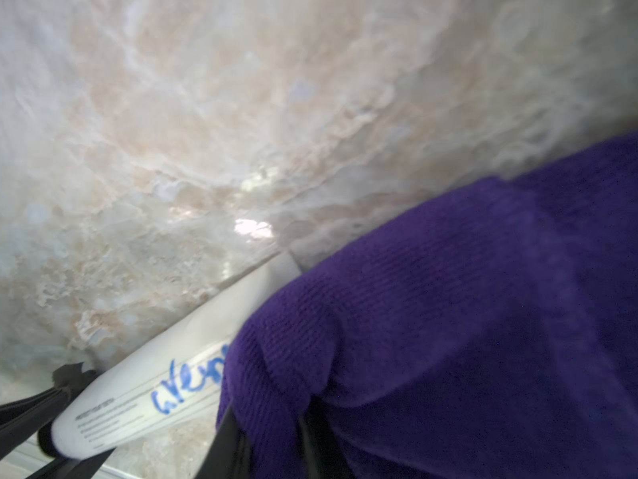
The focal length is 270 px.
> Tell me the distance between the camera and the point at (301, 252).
The estimated depth of the point at (301, 252) from the camera is 8.9 cm.
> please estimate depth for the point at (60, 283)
The camera is separated from the point at (60, 283) by 10.9 cm.
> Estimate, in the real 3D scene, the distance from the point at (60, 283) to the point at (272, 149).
Taking depth into account, the point at (60, 283) and the point at (272, 149) are 11.9 cm apart.
